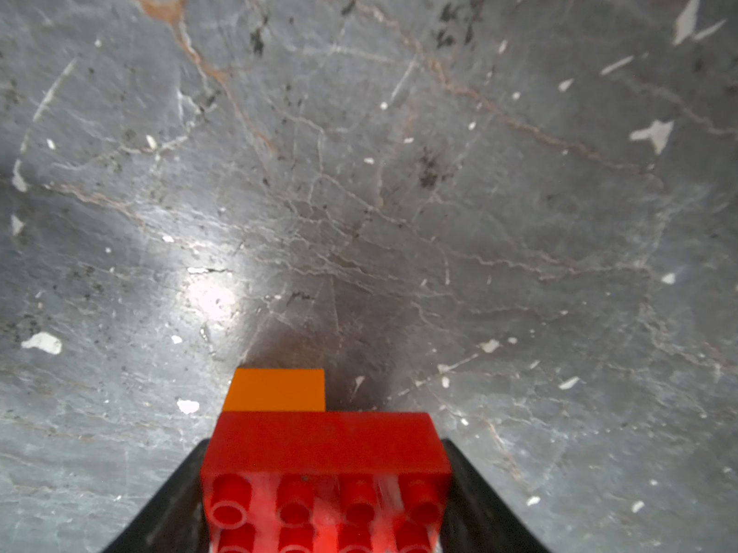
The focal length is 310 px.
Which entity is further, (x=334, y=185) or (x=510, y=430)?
(x=510, y=430)

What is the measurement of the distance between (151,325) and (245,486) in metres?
0.06

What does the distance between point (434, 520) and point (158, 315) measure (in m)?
0.10

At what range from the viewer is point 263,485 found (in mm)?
75

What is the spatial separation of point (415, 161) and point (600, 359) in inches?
3.86

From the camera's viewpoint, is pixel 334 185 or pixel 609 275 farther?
pixel 609 275

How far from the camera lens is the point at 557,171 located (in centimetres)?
9.6

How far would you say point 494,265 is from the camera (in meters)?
0.10

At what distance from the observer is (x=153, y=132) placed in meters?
0.07

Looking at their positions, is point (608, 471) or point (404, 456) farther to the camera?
point (608, 471)

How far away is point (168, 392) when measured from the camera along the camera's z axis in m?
0.10

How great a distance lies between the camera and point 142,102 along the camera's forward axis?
0.07m

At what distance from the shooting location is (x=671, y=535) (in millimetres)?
172

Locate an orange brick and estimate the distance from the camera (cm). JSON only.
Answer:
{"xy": [276, 390], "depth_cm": 9.9}

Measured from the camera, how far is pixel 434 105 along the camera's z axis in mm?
85

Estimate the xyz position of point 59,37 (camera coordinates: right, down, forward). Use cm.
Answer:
(-7.4, -5.4, 6.5)

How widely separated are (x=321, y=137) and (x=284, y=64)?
0.060ft

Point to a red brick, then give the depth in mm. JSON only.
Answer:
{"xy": [323, 445], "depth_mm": 82}

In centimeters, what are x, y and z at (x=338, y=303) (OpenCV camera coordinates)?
(-1.1, 0.8, 10.1)
